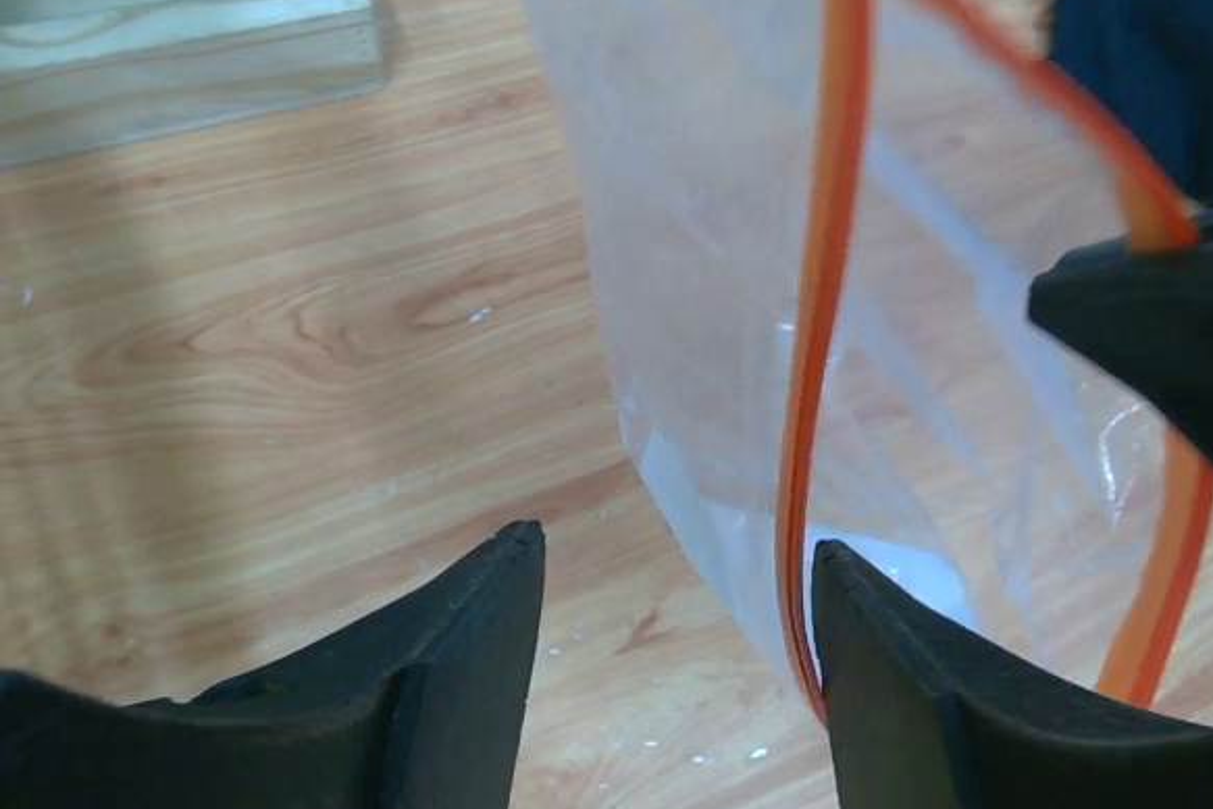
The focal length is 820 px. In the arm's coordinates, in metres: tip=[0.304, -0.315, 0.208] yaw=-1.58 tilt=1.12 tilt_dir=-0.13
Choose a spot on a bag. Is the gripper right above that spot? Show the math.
Bag: at (972, 441)
Spot straight below the gripper: (564, 598)
Gap right in the image ≈ 0.191 m
Gap up in the image ≈ 0.081 m
Image right, in the arm's axes = (cos(yaw), sin(yaw)) = (cos(-1.58), sin(-1.58)) = (-0.009, -1.000)
Image up, in the arm's axes = (-sin(yaw), cos(yaw)) = (1.000, -0.009)
Move = gap right * image right + gap up * image up = 0.191 * (-0.009, -1.000) + 0.081 * (1.000, -0.009) = (0.079, -0.192) m
Target = tip + move = (0.304, -0.315) + (0.079, -0.192) = (0.383, -0.507) m
Distance to move = sqrt(0.079^2 + (-0.192)^2) = 0.208 m
Lined up (within 0.02 m)? 0.208 >= 0.02, so no
